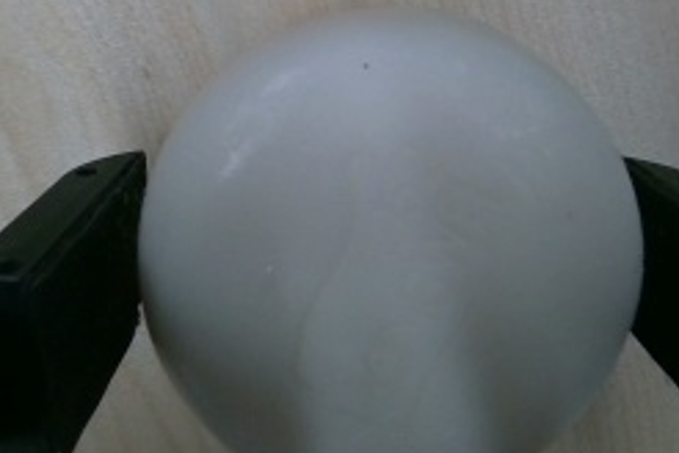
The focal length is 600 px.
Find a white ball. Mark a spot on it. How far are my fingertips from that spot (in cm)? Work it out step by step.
Where the fingertips would meet: at (363, 175), depth ≈ 11.2 cm
White ball: at (393, 241), depth ≈ 6.2 cm
Ahead = object depth - fingertip depth = 6.2 - 11.2 = -5.0 cm
Right of the fingertips ≈ -0.1 cm
Down from the fingertips ≈ 0.4 cm
Total distance = √(ahead² + right² + down²) = √((-5.0)² + (-0.1)² + 0.4²) = 5.0 cm
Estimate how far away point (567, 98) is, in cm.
6.6
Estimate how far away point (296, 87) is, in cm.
6.2
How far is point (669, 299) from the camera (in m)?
0.077
